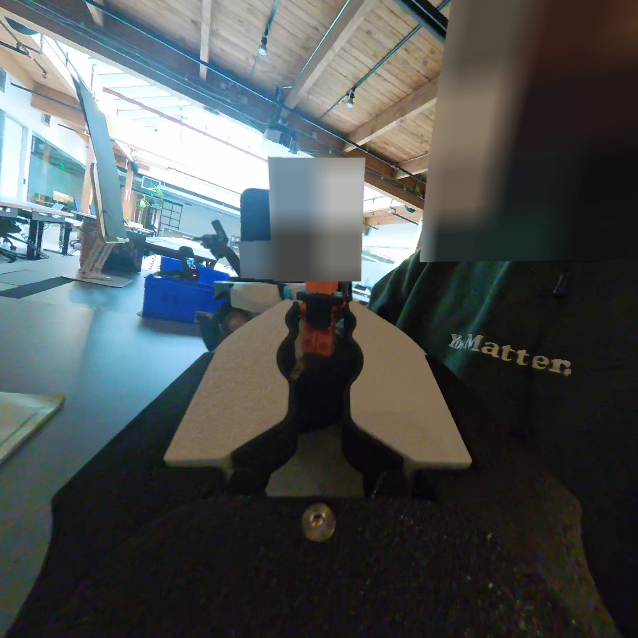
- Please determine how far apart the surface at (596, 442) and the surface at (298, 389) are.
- 27.5 cm
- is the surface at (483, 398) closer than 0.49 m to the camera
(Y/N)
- Y
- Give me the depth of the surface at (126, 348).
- 44.4 cm
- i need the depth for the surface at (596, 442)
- 18.2 cm
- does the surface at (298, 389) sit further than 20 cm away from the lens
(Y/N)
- Y
